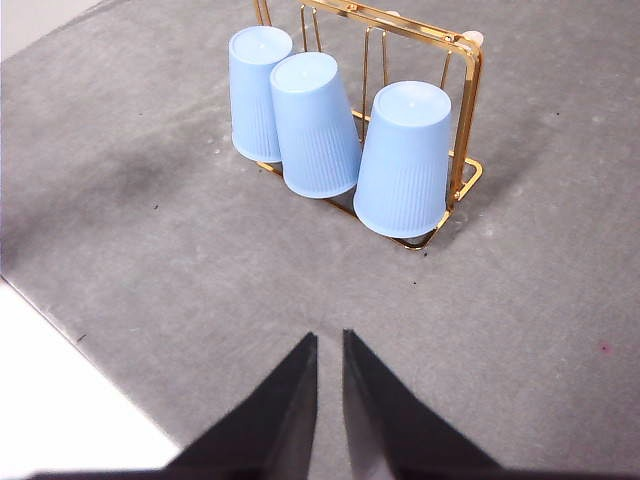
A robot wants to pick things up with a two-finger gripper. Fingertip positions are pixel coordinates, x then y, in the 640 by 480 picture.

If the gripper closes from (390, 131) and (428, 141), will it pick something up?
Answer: No

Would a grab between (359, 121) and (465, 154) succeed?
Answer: Yes

